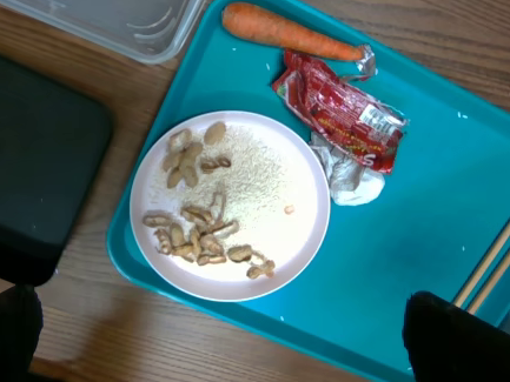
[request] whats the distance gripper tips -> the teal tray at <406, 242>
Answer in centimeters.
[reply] 35.6
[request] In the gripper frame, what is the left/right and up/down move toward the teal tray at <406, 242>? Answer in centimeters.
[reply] right 19.0; down 16.7
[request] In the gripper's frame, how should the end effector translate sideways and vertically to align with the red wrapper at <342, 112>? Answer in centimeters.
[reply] right 10.7; down 3.2
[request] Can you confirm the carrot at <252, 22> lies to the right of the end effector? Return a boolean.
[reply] True
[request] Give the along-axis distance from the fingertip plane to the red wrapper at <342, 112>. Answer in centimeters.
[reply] 26.4
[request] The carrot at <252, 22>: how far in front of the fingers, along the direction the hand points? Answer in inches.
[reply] 10.6
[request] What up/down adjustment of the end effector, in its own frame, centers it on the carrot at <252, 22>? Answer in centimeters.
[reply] up 4.3
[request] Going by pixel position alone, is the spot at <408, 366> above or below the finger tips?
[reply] Below
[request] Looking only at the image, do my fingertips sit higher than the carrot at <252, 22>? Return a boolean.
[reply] False
